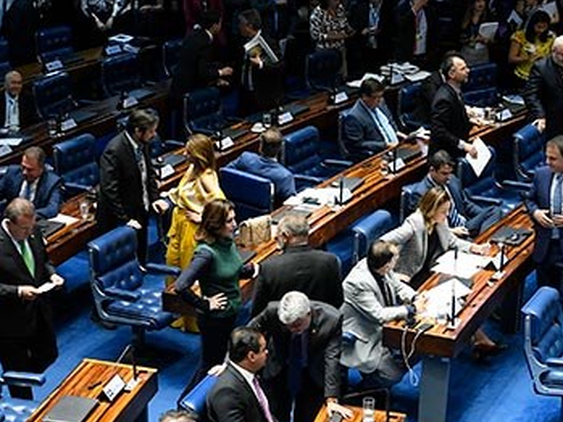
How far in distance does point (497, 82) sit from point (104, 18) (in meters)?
4.73

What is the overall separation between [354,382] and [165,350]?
59.2 inches

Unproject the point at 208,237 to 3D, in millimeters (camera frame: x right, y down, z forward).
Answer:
(-468, 171, 8709)

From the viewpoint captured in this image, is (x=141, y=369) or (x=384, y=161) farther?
(x=384, y=161)

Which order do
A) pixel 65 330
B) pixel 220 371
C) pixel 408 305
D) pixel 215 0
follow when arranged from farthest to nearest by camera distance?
1. pixel 215 0
2. pixel 65 330
3. pixel 408 305
4. pixel 220 371

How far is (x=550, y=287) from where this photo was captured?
9.29 metres

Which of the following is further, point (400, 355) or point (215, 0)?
point (215, 0)

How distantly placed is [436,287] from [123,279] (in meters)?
2.23

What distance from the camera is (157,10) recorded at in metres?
16.5

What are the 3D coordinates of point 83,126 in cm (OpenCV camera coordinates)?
(-186, -80, 1269)

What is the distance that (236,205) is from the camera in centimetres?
1098

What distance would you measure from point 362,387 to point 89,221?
2.60 m

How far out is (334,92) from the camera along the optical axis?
47.0 ft

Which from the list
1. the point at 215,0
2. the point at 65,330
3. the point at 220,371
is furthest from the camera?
the point at 215,0

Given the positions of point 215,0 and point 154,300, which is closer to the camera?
point 154,300

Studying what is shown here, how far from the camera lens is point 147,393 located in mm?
7947

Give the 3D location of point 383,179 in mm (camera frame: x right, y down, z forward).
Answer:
(863, -264, 11723)

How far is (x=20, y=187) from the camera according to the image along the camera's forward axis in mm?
10690

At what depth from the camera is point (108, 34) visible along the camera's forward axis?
16395 mm

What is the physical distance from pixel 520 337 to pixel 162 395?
284cm

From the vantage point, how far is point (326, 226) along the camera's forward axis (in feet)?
34.8

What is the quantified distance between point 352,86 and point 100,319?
20.0 ft

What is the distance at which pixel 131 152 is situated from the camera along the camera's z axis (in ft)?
33.3
